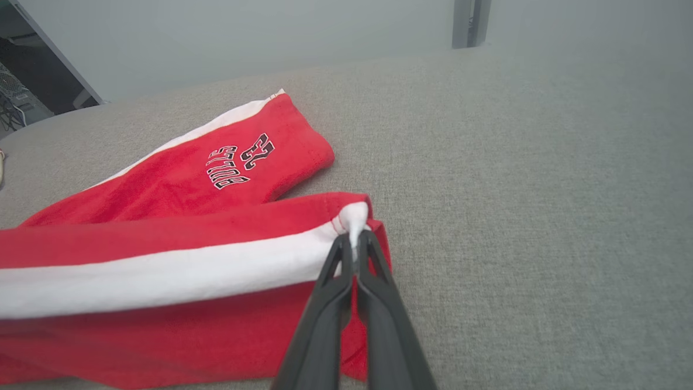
Out of the surface at x=328, y=174 and the surface at x=640, y=364, the one further from the camera is the surface at x=328, y=174.
The camera is separated from the surface at x=290, y=110 by 0.286m.
The range from the camera to the surface at x=604, y=283 is 0.155m.
